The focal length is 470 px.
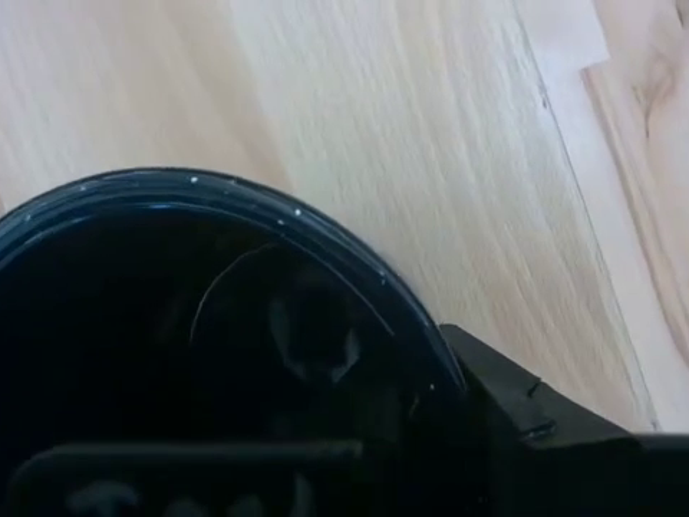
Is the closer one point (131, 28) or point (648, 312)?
point (131, 28)

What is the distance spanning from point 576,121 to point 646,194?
62 mm

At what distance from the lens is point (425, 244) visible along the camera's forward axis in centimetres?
15.3

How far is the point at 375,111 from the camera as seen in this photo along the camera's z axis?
0.501ft

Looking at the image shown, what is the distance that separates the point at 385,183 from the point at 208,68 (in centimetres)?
7.2

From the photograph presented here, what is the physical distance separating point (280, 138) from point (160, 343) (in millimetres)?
75

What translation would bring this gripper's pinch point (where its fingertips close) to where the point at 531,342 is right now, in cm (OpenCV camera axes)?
(4.3, 0.8, 4.0)

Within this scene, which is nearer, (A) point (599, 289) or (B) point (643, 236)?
(A) point (599, 289)

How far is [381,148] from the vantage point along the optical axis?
0.502ft

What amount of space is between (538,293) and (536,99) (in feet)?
0.204

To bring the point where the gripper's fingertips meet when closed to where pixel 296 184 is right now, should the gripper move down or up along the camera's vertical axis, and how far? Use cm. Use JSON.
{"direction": "up", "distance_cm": 4.4}

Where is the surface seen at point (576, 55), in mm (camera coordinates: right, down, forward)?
(142, -124, 275)

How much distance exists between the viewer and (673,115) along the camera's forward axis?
0.266 m

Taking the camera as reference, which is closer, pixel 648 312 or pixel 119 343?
pixel 119 343

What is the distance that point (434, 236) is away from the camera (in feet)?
0.499

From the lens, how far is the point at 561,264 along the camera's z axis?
145 mm

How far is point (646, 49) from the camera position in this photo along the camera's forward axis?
0.877 feet

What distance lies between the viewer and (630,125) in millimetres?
271

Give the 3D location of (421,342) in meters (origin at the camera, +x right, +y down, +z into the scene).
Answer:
(0.012, 0.013, 0.073)

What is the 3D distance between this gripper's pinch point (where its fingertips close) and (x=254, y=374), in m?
0.063

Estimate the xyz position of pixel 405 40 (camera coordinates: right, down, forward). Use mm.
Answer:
(20, -71, 151)

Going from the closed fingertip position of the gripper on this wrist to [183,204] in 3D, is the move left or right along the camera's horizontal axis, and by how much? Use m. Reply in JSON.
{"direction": "left", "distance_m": 0.045}

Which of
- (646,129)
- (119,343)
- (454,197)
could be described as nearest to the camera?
(119,343)

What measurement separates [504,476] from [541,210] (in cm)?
10.2

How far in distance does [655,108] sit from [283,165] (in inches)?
9.55

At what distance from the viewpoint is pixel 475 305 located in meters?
0.151

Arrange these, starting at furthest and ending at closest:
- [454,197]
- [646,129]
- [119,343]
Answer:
1. [646,129]
2. [454,197]
3. [119,343]
